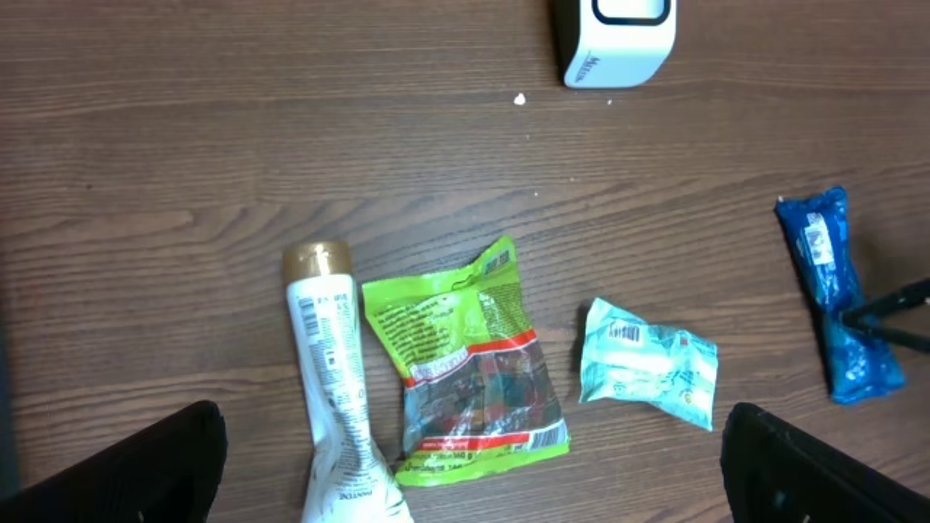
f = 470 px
the tube side relative to gripper (left/right) ... left
the green packet @ (486, 427) side relative to gripper (left/right) ... right
fingertip plane to the green packet @ (486, 427) (metres) ... 0.19
